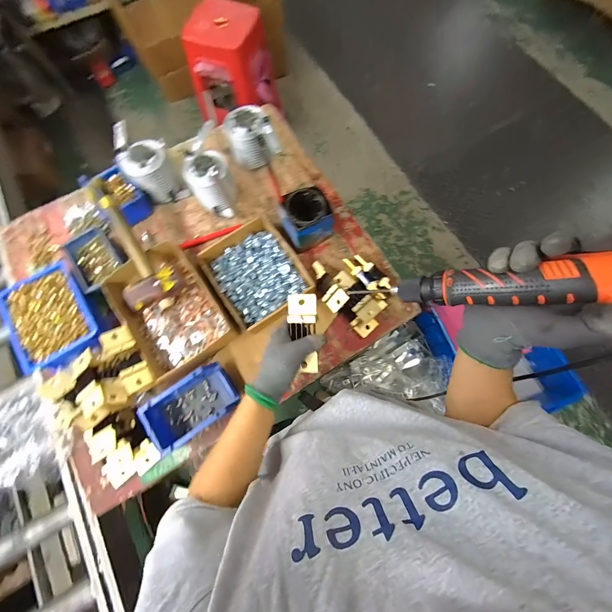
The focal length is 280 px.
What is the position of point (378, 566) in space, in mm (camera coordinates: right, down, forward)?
(52, 186, 201)

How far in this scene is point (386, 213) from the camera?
5.077 ft

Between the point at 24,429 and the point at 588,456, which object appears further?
the point at 24,429

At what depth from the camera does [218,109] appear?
1496 millimetres

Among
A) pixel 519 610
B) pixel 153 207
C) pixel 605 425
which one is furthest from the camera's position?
pixel 605 425

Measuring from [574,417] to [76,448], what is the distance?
5.968ft

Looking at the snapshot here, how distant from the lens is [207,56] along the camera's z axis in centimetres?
127.6

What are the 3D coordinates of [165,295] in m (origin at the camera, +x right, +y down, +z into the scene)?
(-0.297, -0.023, 0.595)

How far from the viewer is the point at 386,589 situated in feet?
0.614

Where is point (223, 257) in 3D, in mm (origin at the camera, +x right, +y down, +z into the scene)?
(-193, -113, 665)

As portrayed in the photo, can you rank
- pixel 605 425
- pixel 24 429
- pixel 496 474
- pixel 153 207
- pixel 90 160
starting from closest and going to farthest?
1. pixel 496 474
2. pixel 24 429
3. pixel 153 207
4. pixel 605 425
5. pixel 90 160

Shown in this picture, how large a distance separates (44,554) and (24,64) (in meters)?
2.185

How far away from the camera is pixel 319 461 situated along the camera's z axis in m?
0.291

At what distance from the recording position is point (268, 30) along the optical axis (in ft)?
5.649

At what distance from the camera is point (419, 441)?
278 millimetres

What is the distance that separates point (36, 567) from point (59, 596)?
0.331ft

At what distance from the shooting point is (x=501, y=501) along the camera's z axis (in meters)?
0.211

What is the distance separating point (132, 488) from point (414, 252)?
4.986 ft

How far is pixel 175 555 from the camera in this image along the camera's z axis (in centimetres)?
27.0

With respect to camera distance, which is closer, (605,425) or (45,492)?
(45,492)

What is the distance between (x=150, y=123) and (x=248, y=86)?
78.5 cm

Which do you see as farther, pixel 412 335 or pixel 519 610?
pixel 412 335

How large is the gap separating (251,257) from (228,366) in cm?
25.5
